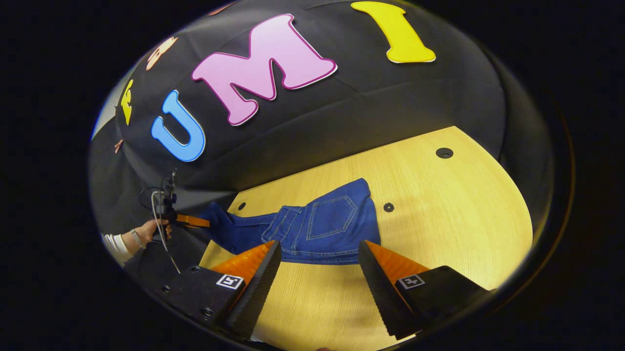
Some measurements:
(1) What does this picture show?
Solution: A fisheye view of a pair of blue jeans on a light wooden table, with gripper jaws in front, a person's hand holding a device at the left, and big colorful letters on a black backdrop.
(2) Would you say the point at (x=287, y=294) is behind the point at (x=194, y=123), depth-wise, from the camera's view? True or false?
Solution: False.
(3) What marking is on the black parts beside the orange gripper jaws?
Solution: Each one has a small square black-and-white marker on it.
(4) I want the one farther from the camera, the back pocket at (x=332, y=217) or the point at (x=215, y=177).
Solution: The point at (x=215, y=177).
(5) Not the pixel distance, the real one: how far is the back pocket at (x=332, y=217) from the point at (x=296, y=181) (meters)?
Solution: ~0.265 m.
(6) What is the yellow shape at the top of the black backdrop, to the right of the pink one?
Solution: A letter I
